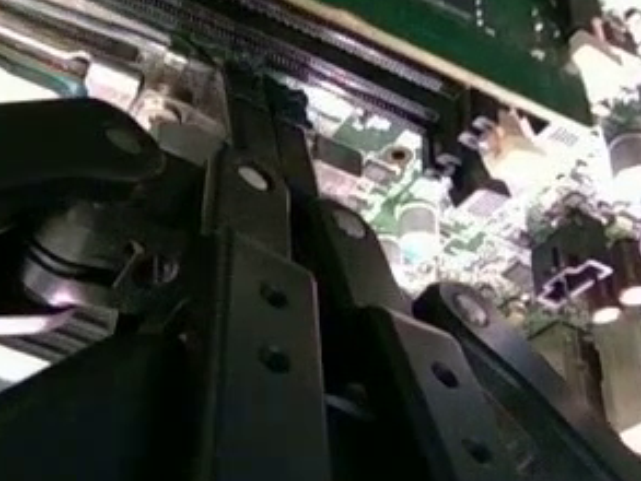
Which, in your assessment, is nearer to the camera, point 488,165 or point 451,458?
point 451,458

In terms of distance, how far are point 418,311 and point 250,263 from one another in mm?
37

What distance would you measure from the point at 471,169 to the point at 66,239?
7.2 cm

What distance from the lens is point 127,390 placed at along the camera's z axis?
0.259 feet

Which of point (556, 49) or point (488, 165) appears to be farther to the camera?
point (488, 165)

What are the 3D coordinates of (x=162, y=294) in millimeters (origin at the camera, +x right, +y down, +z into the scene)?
(-19, 6, 103)

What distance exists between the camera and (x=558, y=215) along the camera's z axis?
7.02 inches

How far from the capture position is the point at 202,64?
145 mm

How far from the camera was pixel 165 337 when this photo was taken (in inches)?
3.49

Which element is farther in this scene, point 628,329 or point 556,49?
point 628,329

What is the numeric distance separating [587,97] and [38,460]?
0.085m

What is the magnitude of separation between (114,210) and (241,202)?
1.6cm

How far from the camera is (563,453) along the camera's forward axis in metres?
0.108

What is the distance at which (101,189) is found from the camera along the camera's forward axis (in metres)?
0.104

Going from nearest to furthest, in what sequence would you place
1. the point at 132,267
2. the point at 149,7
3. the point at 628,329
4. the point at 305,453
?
the point at 305,453
the point at 132,267
the point at 149,7
the point at 628,329

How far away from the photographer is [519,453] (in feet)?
0.364

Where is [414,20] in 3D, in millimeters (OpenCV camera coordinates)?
(11, -27, 108)

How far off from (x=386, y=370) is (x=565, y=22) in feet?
0.200

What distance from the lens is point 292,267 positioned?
0.099 meters

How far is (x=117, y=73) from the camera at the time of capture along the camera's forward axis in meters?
0.147

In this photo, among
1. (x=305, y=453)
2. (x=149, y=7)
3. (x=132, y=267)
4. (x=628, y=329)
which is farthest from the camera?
(x=628, y=329)

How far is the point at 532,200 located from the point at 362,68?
48 mm

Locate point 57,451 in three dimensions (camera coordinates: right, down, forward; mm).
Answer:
(-21, 17, 69)
